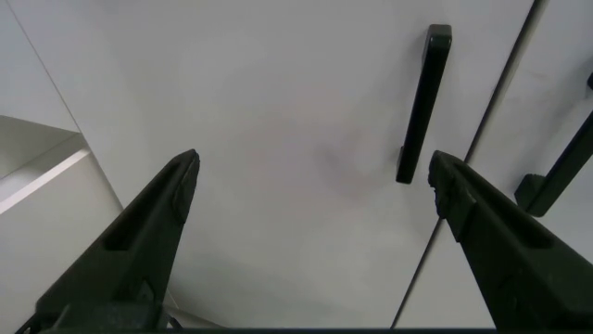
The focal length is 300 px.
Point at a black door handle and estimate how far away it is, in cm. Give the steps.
Pixel: (423, 102)
Edge pixels: (406, 183), (442, 25)
Size in the image = √((442 − 406)² + (183 − 25)²) = 162 px
Actual size ≈ 10.0 cm
Distance = focal length × actual size / size in the image = 300 × 10.0 / 162 = 18.5 cm
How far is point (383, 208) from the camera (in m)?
0.254
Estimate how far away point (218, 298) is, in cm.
47.8
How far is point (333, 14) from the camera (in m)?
0.177
